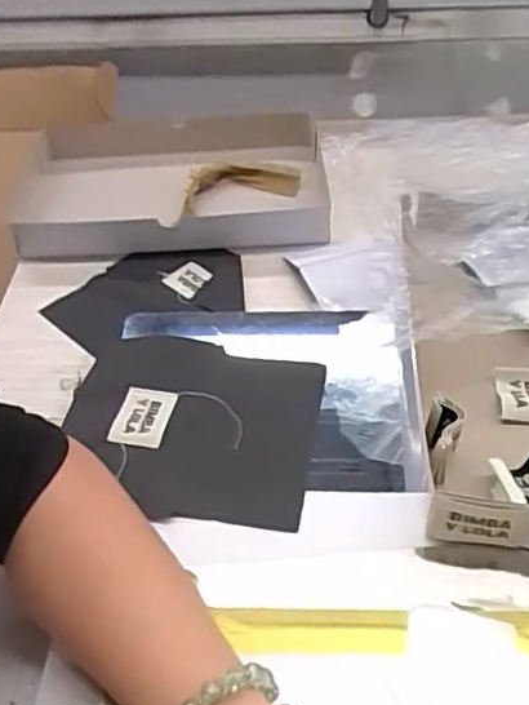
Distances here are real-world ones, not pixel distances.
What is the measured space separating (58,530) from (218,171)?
0.47m

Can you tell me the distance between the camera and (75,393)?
525 millimetres

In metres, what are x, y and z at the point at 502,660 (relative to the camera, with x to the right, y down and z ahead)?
(0.117, 0.152, 0.360)

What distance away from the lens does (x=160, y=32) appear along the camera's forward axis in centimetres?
110.8

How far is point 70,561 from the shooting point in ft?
1.13

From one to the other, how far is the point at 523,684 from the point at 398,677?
0.194ft

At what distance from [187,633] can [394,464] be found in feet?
0.77

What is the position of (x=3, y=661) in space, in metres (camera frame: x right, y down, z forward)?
(-0.143, 0.169, 0.386)

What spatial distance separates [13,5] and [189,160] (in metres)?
0.60

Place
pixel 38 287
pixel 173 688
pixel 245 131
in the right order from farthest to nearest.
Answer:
pixel 245 131, pixel 38 287, pixel 173 688

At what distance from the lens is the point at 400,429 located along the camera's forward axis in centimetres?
52.0

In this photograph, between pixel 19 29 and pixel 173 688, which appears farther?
pixel 19 29

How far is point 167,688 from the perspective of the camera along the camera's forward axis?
1.043ft

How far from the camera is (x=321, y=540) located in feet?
1.36

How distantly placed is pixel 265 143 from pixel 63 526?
0.52 m

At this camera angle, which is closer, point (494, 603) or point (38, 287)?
point (494, 603)

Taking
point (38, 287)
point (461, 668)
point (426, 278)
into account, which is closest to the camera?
point (461, 668)

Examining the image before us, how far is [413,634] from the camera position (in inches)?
14.50

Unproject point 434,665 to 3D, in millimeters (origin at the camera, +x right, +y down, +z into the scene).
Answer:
(83, 153, 356)

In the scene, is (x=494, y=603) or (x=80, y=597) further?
(x=494, y=603)

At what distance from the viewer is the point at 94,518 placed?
1.174 ft

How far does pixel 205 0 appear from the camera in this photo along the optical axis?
1106 mm

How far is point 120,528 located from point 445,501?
6.70 inches
